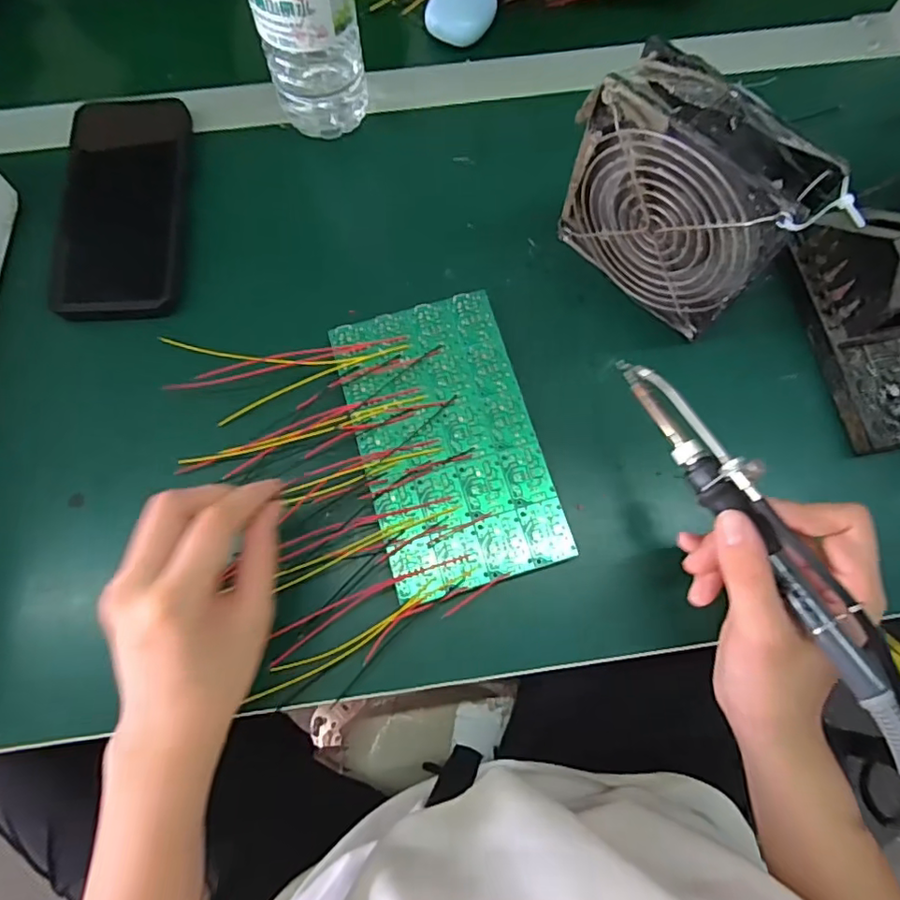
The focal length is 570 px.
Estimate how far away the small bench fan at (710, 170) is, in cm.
32.0
